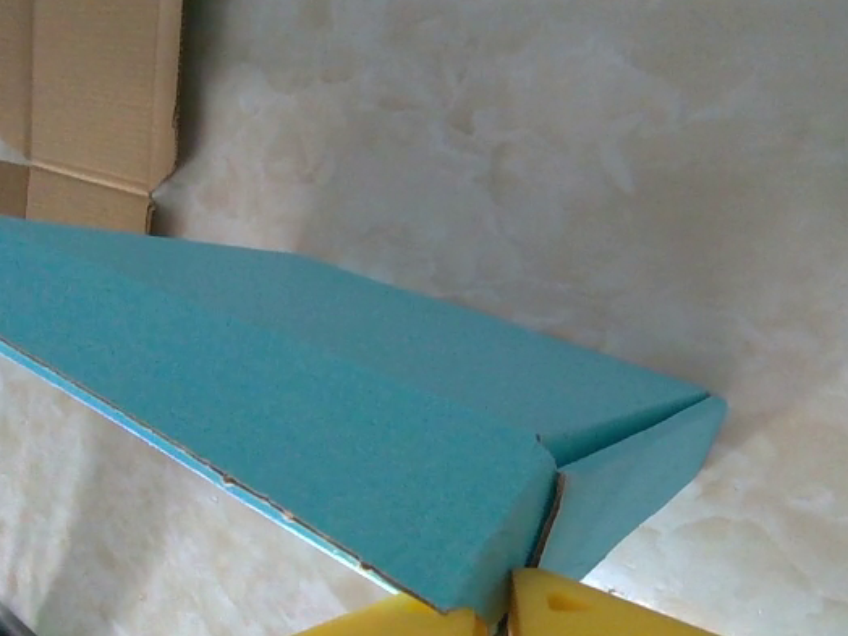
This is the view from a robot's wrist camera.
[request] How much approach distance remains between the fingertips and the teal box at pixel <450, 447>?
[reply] 0.011 m.
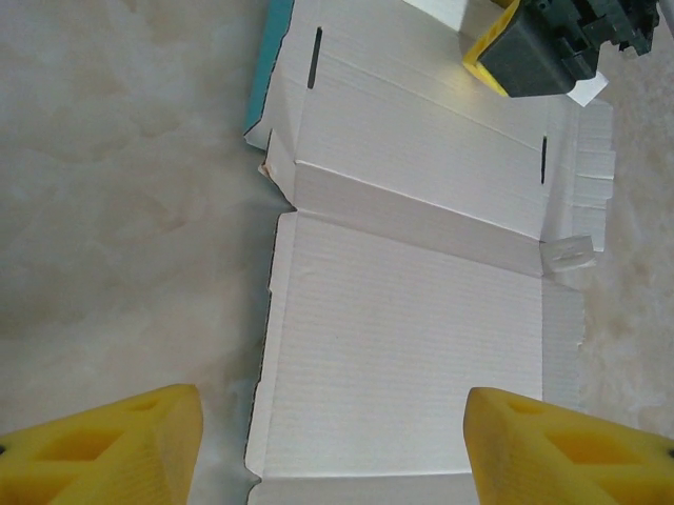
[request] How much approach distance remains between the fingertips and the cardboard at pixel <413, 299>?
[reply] 0.138 m.
